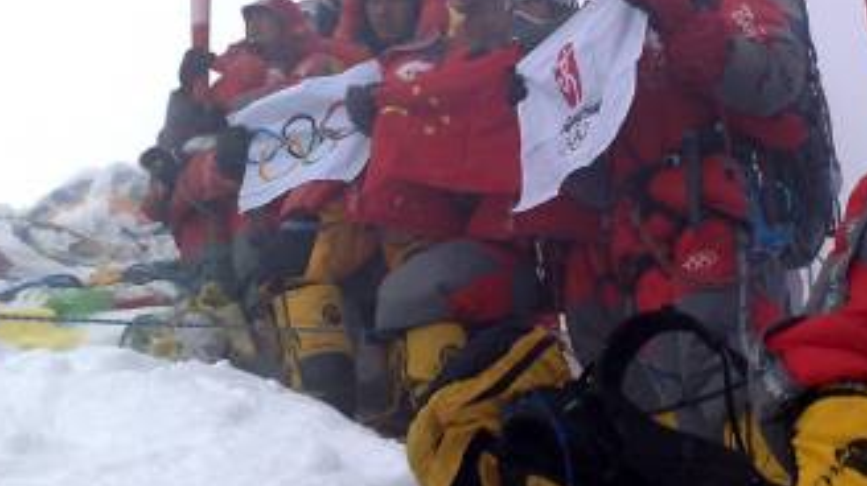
Distance of the yellow mountaineering boot at [315, 344] from the lens?
Options: 4.33 meters | 2.22 meters
-> 4.33 meters
From this vantage point, how far off is the spot at [191, 228]?
Options: 8.96 meters | 5.13 meters
-> 5.13 meters
Depth estimate for the spot at [678, 114], please.
Options: 3.74 meters | 8.21 meters
-> 3.74 meters
